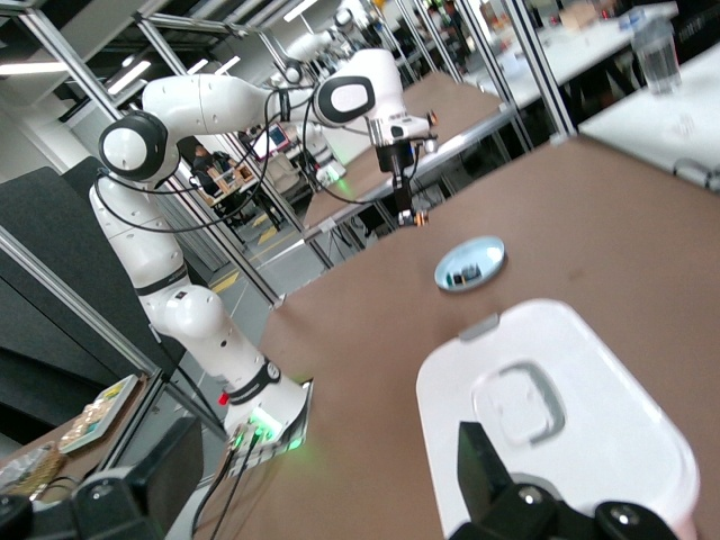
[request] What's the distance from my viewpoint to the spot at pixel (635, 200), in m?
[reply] approx. 0.920 m
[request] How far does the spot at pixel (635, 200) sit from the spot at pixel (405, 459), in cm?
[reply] approx. 71.6 cm
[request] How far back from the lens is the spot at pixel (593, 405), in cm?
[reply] approx. 44.8 cm
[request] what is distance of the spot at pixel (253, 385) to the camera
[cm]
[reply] approx. 93.7 cm
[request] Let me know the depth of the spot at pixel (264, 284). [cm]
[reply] approx. 171.6 cm
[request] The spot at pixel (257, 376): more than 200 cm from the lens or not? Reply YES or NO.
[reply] NO
